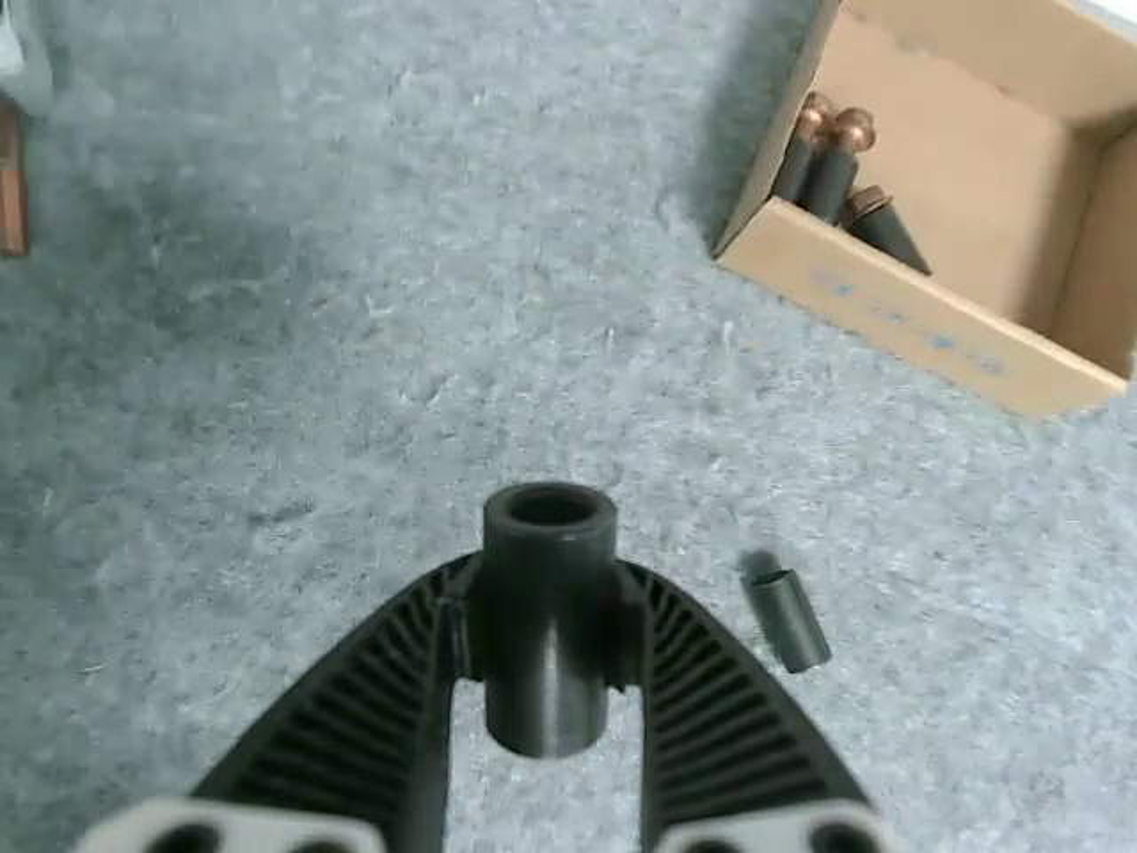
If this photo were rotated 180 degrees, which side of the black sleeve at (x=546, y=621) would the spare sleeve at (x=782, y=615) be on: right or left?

left

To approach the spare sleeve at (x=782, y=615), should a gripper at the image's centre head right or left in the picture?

right

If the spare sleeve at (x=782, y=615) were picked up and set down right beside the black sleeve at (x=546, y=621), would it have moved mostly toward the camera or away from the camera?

toward the camera

